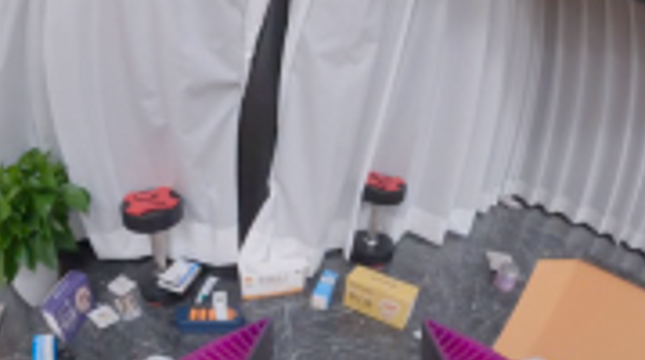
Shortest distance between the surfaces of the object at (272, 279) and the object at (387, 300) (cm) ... 11.0 cm
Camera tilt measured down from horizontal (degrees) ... 19°
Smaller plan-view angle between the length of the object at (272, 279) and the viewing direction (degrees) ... 66°
